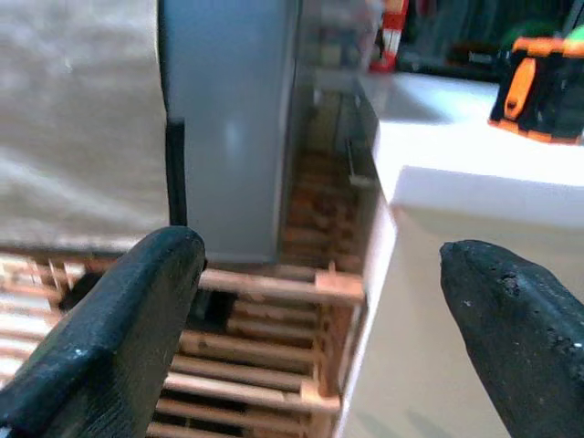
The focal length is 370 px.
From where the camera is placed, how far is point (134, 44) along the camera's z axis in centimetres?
28.7

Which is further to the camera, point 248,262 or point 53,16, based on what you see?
point 248,262

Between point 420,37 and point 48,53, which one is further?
point 420,37

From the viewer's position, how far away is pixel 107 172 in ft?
1.12

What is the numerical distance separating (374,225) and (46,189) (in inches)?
12.66

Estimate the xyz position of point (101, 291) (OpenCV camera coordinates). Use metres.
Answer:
(-0.034, 0.014, 0.065)

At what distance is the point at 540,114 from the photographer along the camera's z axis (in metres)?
0.36

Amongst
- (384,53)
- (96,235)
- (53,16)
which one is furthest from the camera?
(384,53)

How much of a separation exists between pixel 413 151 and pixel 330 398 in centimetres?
33.5

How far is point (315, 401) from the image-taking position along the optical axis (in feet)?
1.55

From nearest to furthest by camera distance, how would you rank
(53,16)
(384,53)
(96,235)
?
(53,16), (96,235), (384,53)

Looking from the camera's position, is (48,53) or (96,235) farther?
(96,235)

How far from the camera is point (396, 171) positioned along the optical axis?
283 millimetres

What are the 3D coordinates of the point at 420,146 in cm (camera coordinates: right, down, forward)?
(10.9, -5.8, 31.3)

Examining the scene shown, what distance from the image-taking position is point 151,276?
0.07 metres

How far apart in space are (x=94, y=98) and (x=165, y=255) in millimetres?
287

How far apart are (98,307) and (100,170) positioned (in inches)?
12.58

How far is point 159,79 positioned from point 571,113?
14.75 inches

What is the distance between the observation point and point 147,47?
0.29 m

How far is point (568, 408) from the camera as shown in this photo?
59 millimetres

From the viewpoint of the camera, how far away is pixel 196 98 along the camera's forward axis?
12.32 inches

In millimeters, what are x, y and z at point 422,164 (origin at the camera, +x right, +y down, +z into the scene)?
(95, -37, 270)

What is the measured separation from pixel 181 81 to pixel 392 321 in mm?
286
